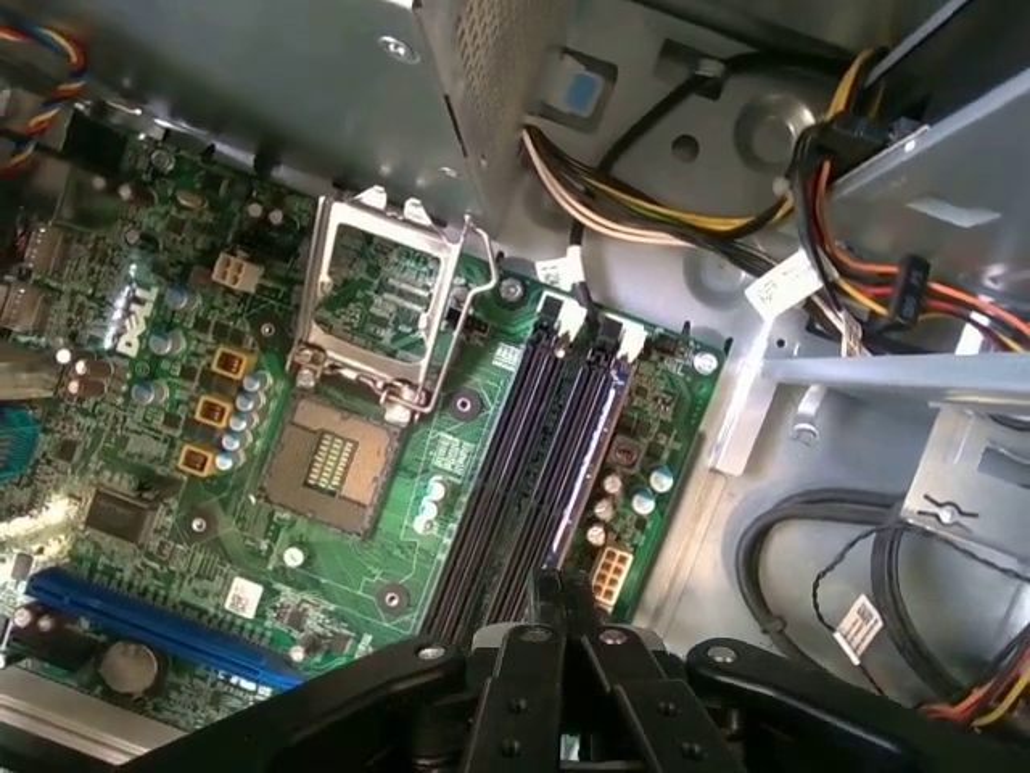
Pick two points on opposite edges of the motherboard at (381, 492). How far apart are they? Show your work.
Real size ≈ 22.7 cm
Endpoints: (23, 375), (643, 578)
Apparent size = sqrt((643 - 23)^2 + (578 - 375)^2) = 652 px
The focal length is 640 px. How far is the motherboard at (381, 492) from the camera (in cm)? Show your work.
Distance from the camera = focal length * real size / apparent size = 640 * 22.7 / 652 = 22.3 cm
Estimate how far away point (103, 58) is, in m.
0.170
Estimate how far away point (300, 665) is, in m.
0.228
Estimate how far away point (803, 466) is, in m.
0.236
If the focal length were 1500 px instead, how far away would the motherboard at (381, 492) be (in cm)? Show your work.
Distance from the camera = focal length * real size / apparent size = 1500 * 22.7 / 652 = 52.2 cm
